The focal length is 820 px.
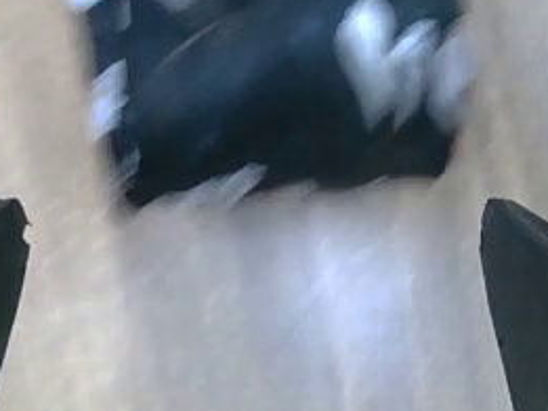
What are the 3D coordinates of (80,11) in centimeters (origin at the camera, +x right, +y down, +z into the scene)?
(-4.3, -4.3, 17.8)

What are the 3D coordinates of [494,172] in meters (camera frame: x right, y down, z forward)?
(0.048, -0.007, 0.179)

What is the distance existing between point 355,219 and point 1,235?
3.14 inches

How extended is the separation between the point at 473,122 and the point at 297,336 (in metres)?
0.066

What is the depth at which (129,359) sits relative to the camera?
208mm

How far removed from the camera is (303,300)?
196mm

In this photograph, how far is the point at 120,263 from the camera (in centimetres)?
19.9

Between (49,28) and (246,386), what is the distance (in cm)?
9.7

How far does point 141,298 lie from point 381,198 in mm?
63

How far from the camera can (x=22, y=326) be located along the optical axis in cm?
20.8

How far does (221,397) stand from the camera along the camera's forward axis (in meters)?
0.208

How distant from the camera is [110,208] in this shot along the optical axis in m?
0.194

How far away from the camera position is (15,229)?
0.149 metres

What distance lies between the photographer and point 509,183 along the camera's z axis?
18.0cm

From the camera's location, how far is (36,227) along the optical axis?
0.652ft

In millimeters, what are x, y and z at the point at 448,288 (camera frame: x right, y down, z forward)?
(40, 19, 190)
